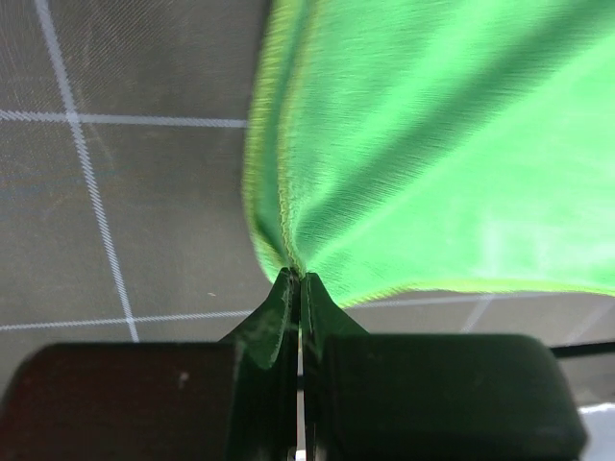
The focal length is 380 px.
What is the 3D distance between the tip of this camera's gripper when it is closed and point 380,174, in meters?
0.053

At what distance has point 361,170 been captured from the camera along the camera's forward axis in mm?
152

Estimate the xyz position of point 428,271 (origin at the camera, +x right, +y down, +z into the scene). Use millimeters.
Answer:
(64, 21, 201)

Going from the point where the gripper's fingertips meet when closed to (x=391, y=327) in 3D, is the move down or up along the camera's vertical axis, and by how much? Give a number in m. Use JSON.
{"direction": "down", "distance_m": 0.042}

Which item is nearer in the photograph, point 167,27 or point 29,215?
point 167,27

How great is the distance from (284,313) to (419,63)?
9.4cm

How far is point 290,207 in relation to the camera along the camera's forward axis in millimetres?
158

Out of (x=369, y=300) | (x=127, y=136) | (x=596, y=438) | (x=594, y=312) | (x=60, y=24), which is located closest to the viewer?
(x=60, y=24)

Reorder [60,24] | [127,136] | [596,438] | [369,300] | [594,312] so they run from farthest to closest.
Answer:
[596,438] > [594,312] > [369,300] > [127,136] > [60,24]

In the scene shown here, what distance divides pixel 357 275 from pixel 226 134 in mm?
98

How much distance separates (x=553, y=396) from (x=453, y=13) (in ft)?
0.398

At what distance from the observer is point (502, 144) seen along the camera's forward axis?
0.152m

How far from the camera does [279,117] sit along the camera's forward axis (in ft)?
0.434

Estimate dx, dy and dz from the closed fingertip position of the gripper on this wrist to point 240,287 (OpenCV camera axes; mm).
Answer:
(-31, 9, 40)

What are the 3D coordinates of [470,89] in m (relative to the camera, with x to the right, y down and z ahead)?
(0.058, -0.051, 0.135)

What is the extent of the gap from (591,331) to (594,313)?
0.104ft

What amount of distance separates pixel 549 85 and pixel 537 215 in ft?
0.233

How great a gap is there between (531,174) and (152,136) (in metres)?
0.158

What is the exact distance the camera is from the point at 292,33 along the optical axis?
0.115 metres

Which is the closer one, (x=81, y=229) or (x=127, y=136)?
(x=127, y=136)

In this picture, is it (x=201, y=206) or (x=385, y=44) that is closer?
(x=385, y=44)

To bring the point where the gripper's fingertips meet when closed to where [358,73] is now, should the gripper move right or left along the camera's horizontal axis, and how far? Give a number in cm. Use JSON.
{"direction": "right", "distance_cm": 2.0}

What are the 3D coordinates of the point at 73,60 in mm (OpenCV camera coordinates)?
(-70, -51, 111)

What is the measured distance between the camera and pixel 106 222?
150 millimetres

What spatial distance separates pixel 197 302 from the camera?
0.627 feet

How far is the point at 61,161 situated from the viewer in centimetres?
13.0

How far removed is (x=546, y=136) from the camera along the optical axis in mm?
153
